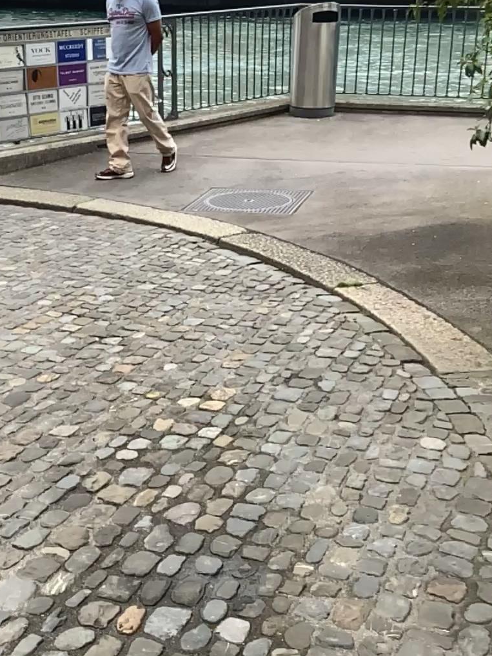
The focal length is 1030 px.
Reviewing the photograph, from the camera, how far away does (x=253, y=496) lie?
3308mm

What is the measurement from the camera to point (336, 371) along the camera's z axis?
174 inches

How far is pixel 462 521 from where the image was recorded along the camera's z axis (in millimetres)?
3229

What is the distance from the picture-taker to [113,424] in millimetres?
3813

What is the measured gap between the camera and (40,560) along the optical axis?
289cm

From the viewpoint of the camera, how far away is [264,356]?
4.56m

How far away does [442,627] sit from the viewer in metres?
2.68

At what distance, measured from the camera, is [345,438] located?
3.78 m

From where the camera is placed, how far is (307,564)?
294 cm
